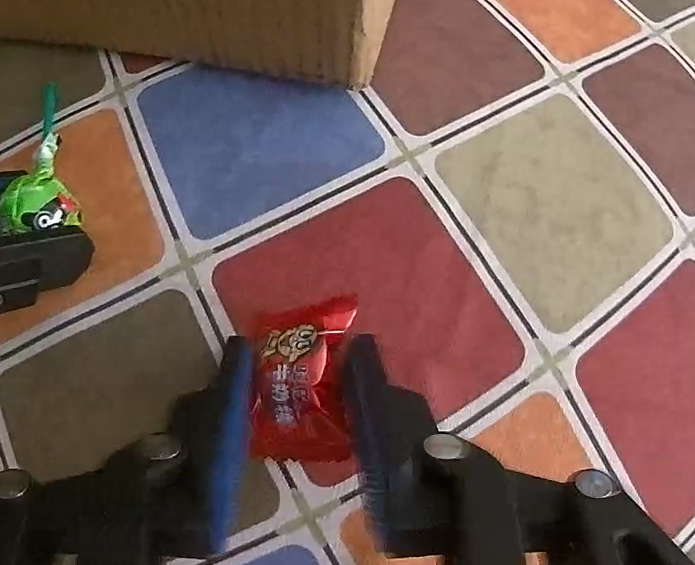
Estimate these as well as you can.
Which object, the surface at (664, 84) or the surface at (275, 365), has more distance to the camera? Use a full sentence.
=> Between the surface at (664, 84) and the surface at (275, 365), the more distant from the lens is the surface at (664, 84).
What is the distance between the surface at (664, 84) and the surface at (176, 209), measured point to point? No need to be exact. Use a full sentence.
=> The 3D distance between the surface at (664, 84) and the surface at (176, 209) comes to 20 centimetres.
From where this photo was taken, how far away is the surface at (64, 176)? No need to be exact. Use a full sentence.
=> In this image, the depth of the surface at (64, 176) is roughly 15 centimetres.
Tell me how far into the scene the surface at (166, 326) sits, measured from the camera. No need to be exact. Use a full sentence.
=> From the lens, the surface at (166, 326) is about 13 centimetres away.
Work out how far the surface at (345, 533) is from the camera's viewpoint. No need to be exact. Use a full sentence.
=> The range from the camera to the surface at (345, 533) is 12 centimetres.
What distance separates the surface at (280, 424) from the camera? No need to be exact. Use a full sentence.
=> The scene depth at the surface at (280, 424) is 11 centimetres.
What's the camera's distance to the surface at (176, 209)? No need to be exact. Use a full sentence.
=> The z-distance from the camera to the surface at (176, 209) is 14 centimetres.
